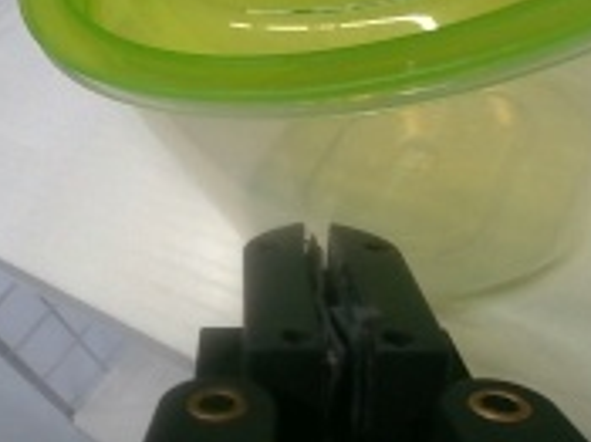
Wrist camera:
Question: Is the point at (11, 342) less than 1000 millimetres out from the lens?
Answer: Yes

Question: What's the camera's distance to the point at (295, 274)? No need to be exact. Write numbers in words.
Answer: Ninety-five millimetres

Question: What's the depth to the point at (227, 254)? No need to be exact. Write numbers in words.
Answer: One hundred forty-nine millimetres

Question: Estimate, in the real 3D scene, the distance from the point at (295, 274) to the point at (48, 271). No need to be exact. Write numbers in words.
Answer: Eighty-three millimetres

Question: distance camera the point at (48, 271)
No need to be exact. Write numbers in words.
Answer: One hundred fifty-eight millimetres

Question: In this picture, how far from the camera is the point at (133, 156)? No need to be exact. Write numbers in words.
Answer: One hundred seventy-eight millimetres

